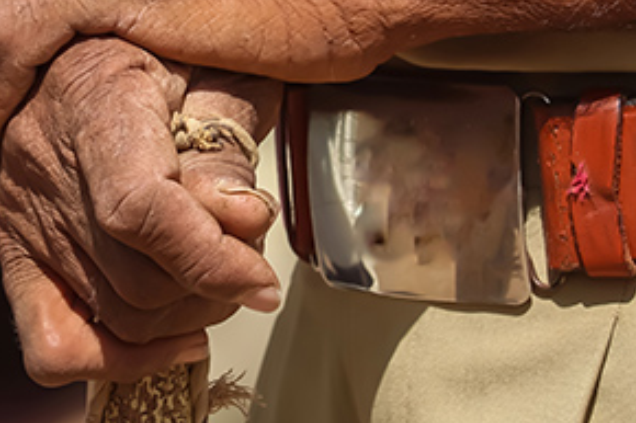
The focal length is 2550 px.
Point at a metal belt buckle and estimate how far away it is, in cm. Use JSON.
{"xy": [409, 189], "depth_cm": 62.9}
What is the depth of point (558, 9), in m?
0.588
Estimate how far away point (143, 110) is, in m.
0.577
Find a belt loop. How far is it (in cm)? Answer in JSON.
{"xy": [599, 187], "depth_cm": 60.2}
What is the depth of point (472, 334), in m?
0.637
